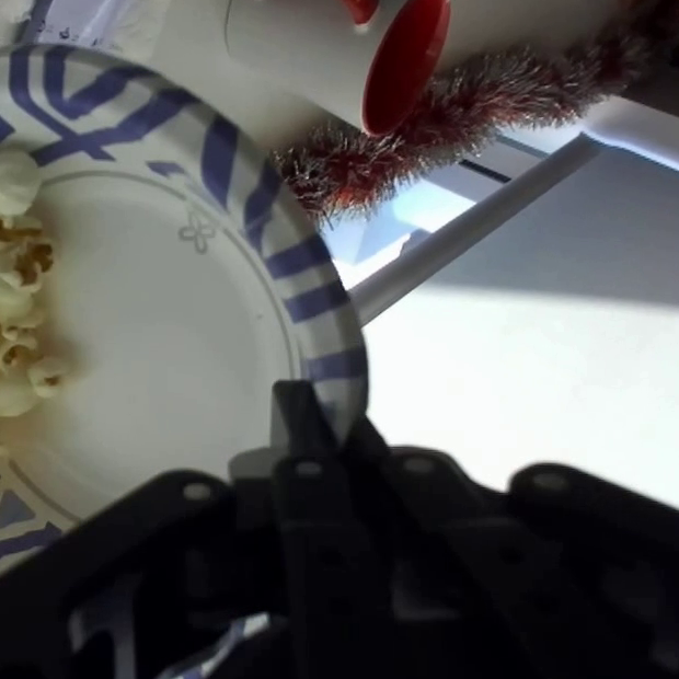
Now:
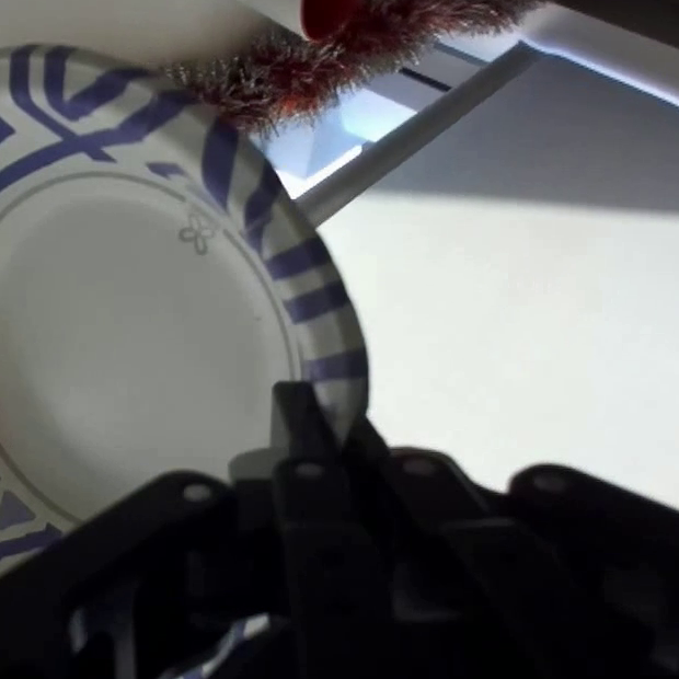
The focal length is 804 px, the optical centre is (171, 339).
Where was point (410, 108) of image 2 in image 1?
[470, 200]
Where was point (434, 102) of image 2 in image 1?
[493, 193]
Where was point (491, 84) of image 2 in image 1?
[552, 176]
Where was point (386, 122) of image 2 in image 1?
[444, 214]
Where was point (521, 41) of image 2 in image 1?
[583, 133]
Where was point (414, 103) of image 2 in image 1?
[474, 195]
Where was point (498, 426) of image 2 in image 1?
hidden
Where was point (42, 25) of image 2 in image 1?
hidden
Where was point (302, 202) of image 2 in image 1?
[355, 295]
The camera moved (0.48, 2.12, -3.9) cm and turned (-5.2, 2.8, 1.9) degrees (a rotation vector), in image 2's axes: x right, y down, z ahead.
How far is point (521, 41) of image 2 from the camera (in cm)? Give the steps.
Same point in image 1: (583, 133)
Lens distortion: small
Without the rotation = (583, 133) rotated by (5.2, -2.8, -1.9) degrees = (537, 46)
Shift in x = 537 - 521 = 16 px
Pixels from centre = 537 - 171 = 366 px
Depth = (focal length × move right - pixels from centre × move ahead) / shift = (804 × 0.48 - 366 × (-3.9)) / 16 = (385.92 - (-1427.4)) / 16 = 1813.32 / 16 = 113.3 cm
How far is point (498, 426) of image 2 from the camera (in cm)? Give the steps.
Same point in image 1: hidden, so can't triangulate
Estimated depth ≈ 68.7 cm
